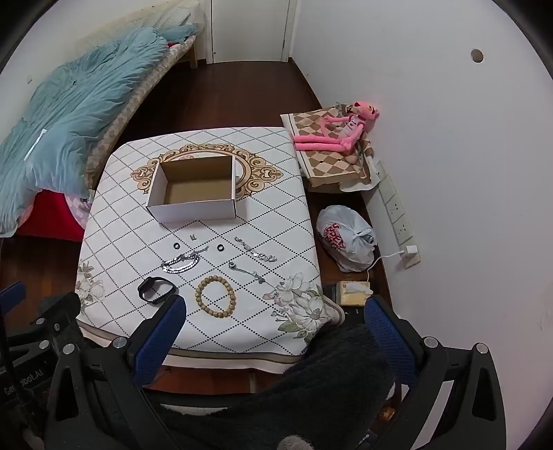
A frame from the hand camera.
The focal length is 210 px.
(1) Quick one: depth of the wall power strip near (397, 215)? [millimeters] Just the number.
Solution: 713
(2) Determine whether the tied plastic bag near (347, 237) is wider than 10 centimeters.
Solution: yes
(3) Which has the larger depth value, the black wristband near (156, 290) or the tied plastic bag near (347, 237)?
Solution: tied plastic bag
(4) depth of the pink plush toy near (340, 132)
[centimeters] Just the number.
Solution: 86.6
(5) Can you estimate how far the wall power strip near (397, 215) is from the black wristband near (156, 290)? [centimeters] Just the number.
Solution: 80.3
